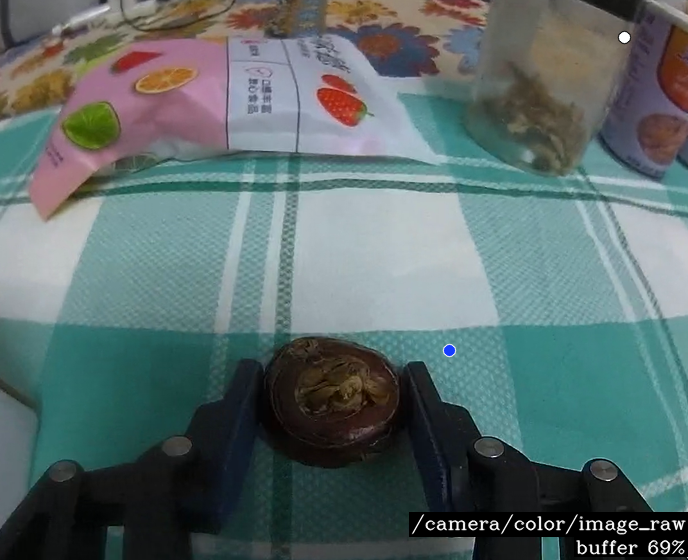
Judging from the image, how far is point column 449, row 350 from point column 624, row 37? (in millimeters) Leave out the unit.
184

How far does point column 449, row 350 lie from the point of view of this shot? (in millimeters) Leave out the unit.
135

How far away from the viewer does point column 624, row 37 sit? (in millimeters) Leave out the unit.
136

